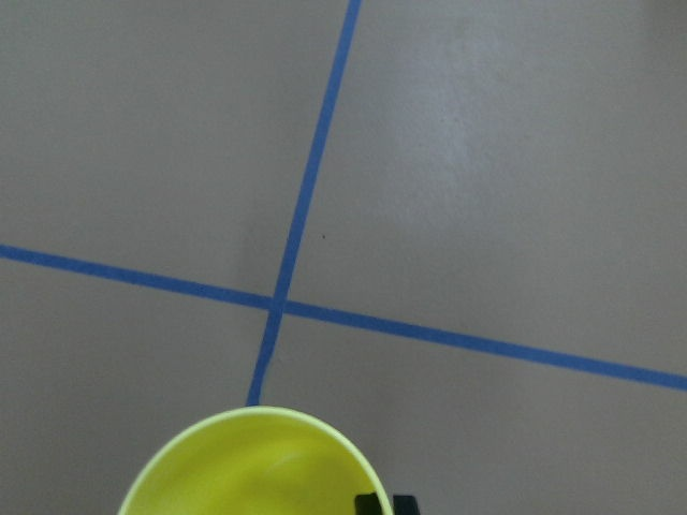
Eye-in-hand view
Find the distance between the spot at pixel (79,289) and the camera. Answer in mm. Roughly is fine. Just the number. Answer: 365
Estimate the distance from the camera to the spot at pixel (172,105). Answer in mm. Roughly is fine. Just the number. Answer: 395
What distance is the spot at pixel (655,208) from the camera at (mm)? Roughly is fine. Just the number. Answer: 372
